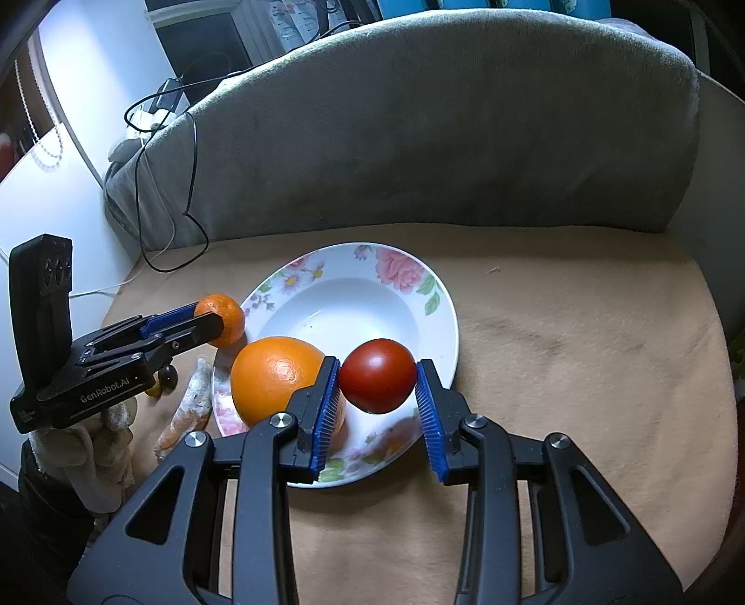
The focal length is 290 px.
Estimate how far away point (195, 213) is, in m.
0.342
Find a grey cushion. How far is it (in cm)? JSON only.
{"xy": [443, 121], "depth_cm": 18.1}
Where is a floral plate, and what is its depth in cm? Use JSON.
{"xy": [438, 298], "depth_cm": 17.4}
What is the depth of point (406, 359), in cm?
11.2
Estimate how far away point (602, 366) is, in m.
0.136
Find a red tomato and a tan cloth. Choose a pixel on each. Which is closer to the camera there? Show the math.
Red tomato: at (377, 375), depth ~ 10.5 cm
Tan cloth: at (582, 354), depth ~ 14.6 cm
Compare the depths: 10.5 < 14.6
Closer to the camera: red tomato
